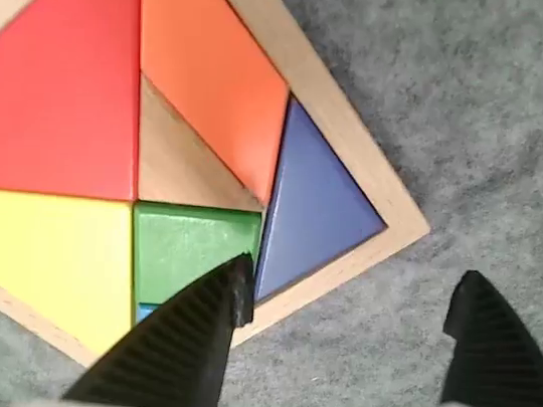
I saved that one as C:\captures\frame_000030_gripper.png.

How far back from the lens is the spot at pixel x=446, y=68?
4.8 inches
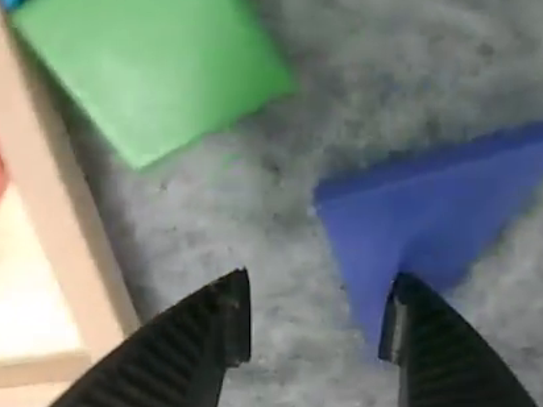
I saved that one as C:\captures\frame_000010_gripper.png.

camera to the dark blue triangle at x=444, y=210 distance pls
4.7 inches
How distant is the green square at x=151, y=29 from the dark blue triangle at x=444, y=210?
2.6 inches
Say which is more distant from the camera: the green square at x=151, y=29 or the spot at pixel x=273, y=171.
the spot at pixel x=273, y=171
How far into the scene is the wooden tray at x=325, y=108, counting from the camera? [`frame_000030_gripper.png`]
4.7 inches
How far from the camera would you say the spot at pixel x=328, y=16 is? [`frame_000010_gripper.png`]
4.1 inches
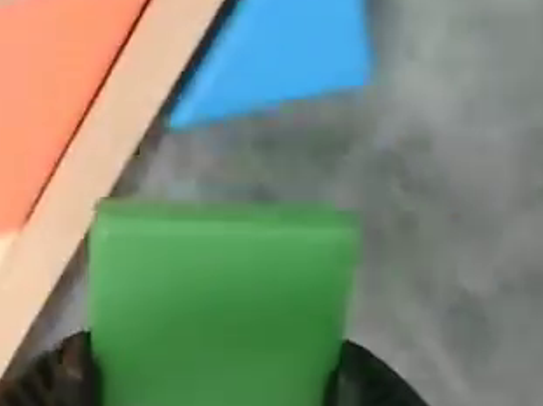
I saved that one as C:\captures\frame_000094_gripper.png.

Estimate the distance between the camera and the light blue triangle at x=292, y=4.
5.1 inches
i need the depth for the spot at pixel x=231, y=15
5.2 inches
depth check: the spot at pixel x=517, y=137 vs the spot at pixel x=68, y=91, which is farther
the spot at pixel x=517, y=137
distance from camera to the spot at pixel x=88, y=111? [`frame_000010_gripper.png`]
4.3 inches
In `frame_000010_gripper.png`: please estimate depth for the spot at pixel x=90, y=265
5.0 inches
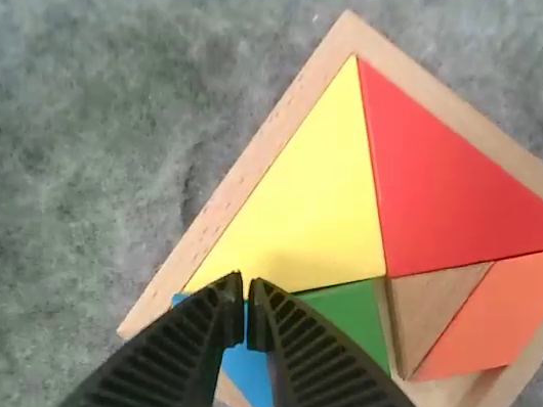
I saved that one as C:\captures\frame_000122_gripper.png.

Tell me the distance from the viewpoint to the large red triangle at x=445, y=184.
5.9 inches
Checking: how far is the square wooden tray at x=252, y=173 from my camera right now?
5.7 inches
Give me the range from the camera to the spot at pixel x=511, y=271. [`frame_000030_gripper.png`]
6.4 inches
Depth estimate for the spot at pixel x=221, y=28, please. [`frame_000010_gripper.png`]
3.9 inches
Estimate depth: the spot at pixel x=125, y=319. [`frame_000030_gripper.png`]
6.2 inches
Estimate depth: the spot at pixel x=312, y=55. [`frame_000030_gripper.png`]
4.4 inches
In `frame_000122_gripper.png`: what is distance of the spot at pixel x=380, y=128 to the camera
5.7 inches
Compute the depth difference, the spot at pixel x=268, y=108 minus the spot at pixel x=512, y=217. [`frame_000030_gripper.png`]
-1.2 inches
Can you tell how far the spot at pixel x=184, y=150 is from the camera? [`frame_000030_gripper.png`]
5.0 inches
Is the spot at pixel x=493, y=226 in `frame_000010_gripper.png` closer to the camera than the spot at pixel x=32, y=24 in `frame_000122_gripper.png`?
yes
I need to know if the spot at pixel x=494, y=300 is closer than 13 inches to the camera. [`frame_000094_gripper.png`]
yes
